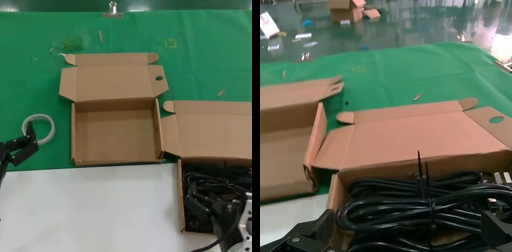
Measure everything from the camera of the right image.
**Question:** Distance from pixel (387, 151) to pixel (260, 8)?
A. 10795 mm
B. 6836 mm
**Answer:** B

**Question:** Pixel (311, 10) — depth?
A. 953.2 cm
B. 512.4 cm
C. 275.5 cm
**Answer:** B

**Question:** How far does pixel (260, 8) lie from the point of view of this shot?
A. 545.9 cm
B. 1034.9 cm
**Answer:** A

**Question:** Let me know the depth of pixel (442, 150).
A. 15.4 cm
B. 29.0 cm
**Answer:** B

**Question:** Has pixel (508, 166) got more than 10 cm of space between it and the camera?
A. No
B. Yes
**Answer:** B

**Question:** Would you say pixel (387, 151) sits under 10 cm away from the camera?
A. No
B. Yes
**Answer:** A

